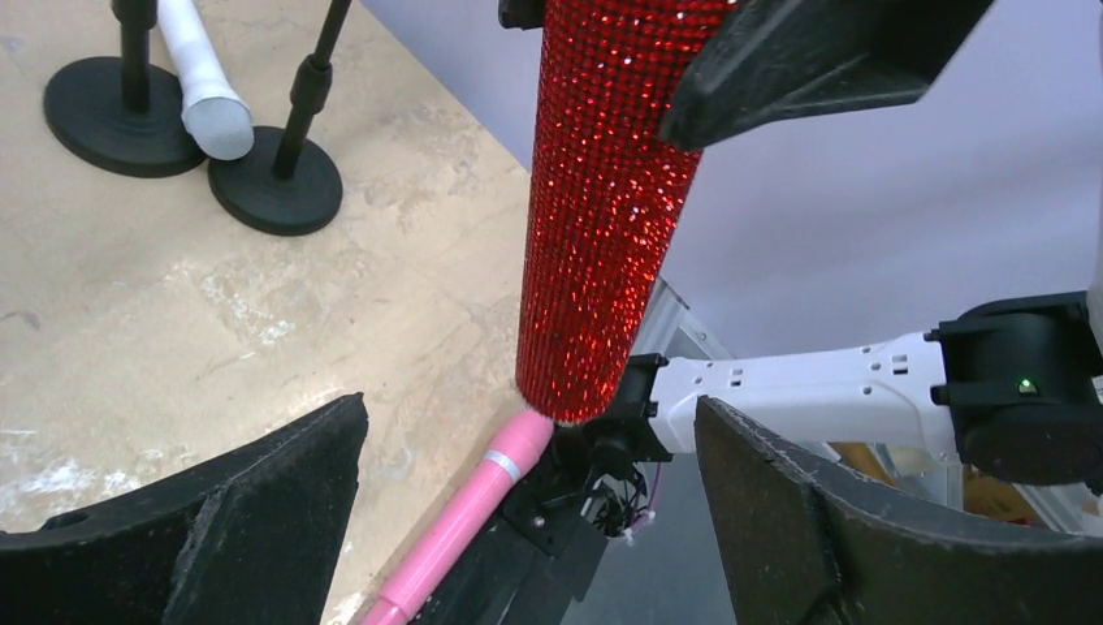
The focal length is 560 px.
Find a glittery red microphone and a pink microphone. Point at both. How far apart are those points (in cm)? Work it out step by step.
Glittery red microphone: pixel (622, 44), depth: about 9.5 cm
Pink microphone: pixel (518, 443), depth: about 49.4 cm
Offset across the image: about 16.5 cm
Depth offset = 49.4 - 9.5 = 39.9 cm
Total distance = sqrt(offset across the image^2 + depth offset^2) = sqrt(16.5^2 + 39.9^2) = 43.2 cm
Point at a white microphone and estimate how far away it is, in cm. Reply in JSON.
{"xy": [216, 116], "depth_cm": 43.5}
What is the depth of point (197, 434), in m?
0.391
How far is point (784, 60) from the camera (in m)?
0.100
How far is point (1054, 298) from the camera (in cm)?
30.9
